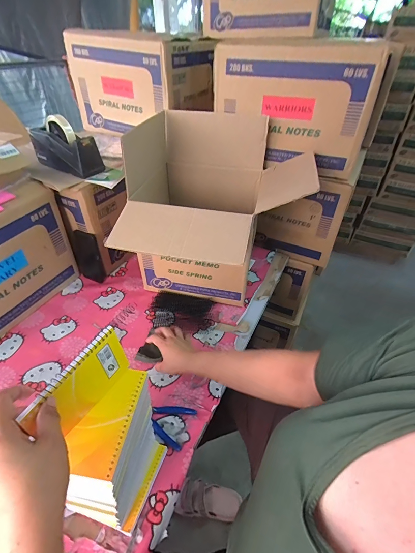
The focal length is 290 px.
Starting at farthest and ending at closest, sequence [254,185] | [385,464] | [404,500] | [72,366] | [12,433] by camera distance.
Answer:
[254,185]
[72,366]
[12,433]
[385,464]
[404,500]

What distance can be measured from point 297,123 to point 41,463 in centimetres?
85.8

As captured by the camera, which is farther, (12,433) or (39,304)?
(39,304)

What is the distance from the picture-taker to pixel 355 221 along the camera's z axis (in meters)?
2.042

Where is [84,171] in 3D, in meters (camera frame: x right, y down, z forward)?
(-0.317, -0.272, 0.737)

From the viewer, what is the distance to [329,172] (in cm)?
80.8

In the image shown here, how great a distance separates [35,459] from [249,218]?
534 mm

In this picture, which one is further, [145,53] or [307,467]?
[145,53]

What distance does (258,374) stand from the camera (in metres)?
0.483

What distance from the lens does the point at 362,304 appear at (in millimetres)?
1961

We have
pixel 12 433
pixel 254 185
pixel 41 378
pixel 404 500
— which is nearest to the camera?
pixel 404 500

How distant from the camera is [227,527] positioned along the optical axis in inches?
39.37

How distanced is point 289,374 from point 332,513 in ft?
0.767

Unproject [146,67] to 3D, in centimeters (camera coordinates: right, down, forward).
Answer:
(-17.7, -60.8, 83.3)

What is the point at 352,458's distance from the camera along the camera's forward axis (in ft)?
0.753

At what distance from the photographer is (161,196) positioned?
981mm

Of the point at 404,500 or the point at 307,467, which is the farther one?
the point at 307,467

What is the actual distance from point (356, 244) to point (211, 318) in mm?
1737

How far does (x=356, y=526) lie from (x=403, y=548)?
0.035 m

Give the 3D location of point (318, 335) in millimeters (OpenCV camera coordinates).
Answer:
(598, 316, 1537)

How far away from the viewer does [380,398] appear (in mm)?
240

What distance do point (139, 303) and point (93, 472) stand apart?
53.1 cm

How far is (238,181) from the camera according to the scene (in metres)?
0.869
